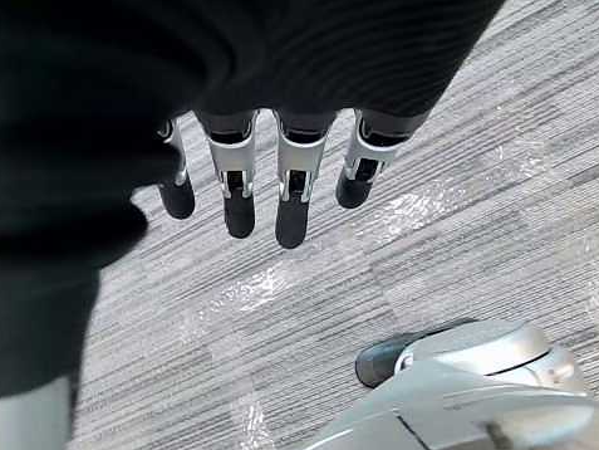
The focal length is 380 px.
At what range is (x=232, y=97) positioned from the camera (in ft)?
0.236

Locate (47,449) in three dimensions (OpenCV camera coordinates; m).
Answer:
(-0.043, 0.038, 0.058)

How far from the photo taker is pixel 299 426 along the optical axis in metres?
0.545

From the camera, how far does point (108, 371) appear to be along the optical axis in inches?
25.66

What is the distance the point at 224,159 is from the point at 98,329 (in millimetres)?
677

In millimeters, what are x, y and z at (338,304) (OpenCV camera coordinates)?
(58, 119, 564)

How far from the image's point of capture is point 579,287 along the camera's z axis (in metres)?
0.516

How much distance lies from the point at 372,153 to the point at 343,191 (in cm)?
4.0

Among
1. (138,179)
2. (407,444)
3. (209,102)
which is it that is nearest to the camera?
(138,179)

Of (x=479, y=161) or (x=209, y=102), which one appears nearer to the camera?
(x=209, y=102)

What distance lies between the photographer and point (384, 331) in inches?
21.39

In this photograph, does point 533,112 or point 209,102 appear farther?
point 533,112

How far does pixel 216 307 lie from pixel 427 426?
1.717 feet

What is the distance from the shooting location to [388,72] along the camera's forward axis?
0.227 ft

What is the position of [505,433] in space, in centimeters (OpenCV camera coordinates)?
(6.1, 6.2, 11.4)

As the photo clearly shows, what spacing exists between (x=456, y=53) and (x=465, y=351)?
0.948 feet

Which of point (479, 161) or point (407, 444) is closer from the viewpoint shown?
point (407, 444)

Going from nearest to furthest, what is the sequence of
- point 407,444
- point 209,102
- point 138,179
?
point 138,179, point 209,102, point 407,444

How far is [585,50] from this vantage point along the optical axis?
1.846 ft

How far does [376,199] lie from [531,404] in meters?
0.468

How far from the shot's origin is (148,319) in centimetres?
64.4

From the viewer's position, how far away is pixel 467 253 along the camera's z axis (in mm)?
544

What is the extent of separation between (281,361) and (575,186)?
18.30 inches
